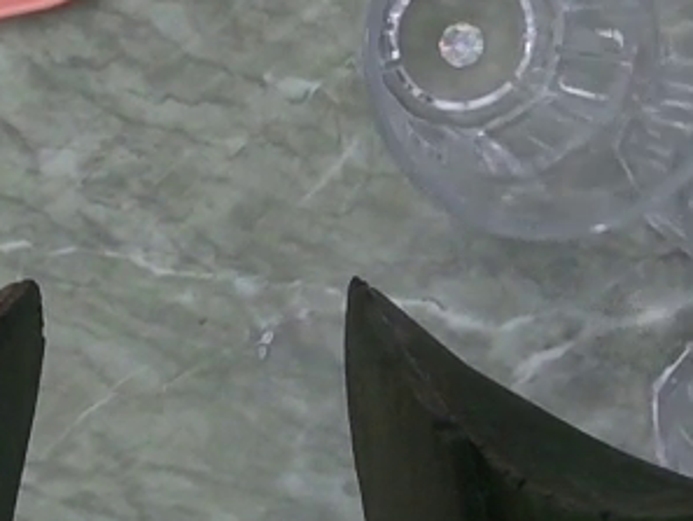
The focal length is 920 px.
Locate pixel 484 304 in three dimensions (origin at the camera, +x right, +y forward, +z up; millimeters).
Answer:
(44, 311, -14)

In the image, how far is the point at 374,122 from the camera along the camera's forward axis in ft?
0.954

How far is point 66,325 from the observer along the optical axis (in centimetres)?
29.6

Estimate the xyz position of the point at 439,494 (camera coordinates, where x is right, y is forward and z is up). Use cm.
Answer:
(0.8, 8.3, -2.0)

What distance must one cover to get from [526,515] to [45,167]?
0.816 feet

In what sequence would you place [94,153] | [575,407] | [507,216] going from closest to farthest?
[94,153] → [507,216] → [575,407]

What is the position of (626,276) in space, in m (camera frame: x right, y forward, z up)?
(0.090, 0.315, -0.005)

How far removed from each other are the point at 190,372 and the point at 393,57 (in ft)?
0.400

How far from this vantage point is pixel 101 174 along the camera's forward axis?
284 millimetres

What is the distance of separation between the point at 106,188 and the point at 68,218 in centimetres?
1.6

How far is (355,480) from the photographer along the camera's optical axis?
0.323m

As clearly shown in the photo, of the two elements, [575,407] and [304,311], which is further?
[575,407]

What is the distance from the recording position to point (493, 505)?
0.240 feet

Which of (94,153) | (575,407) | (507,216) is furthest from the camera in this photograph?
(575,407)

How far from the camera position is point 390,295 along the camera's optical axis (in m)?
0.307

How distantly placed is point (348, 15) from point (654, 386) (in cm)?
16.1

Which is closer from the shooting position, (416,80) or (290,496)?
(416,80)

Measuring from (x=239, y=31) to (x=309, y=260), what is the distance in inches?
3.01

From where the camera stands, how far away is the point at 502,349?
316 mm

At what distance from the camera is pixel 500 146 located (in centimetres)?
29.7

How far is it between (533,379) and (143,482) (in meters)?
0.136

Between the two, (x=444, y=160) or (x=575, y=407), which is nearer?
(x=444, y=160)

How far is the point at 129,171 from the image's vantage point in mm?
285
